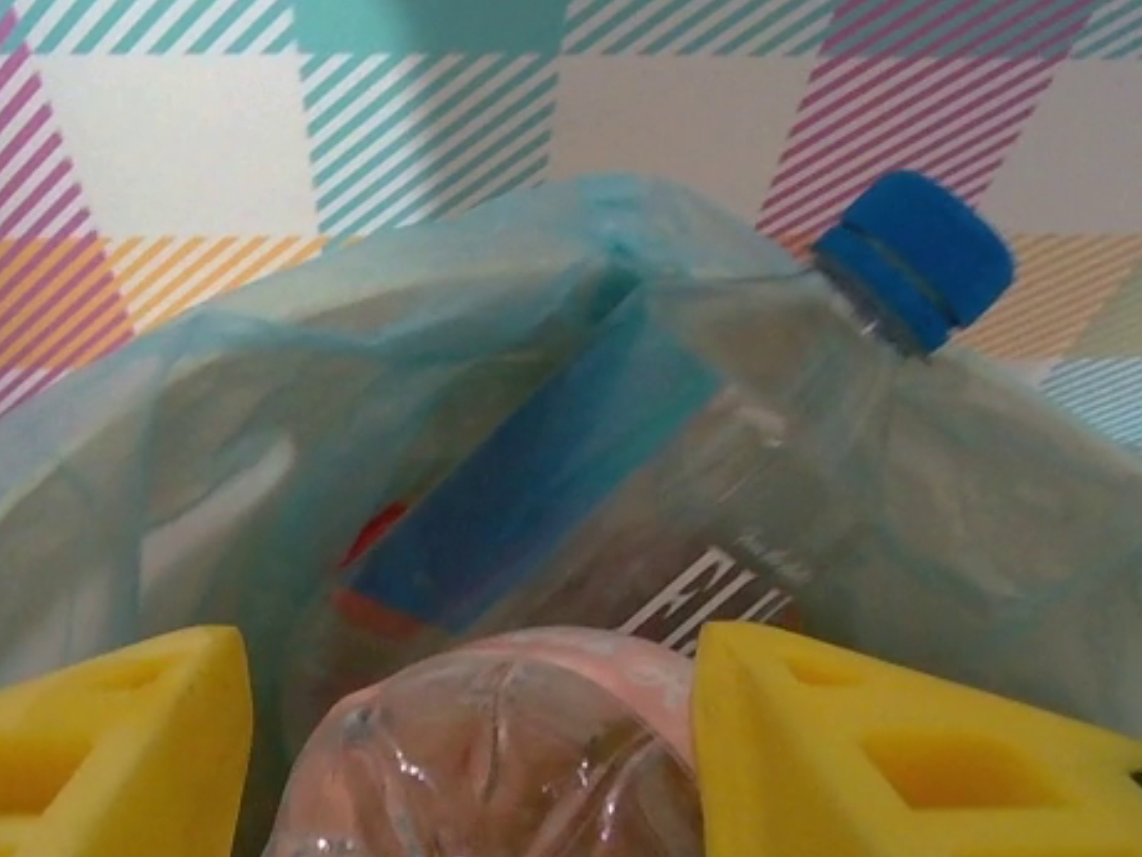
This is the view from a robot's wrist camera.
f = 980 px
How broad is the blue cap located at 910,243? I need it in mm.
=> 29 mm
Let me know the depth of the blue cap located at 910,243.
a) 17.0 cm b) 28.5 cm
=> a) 17.0 cm
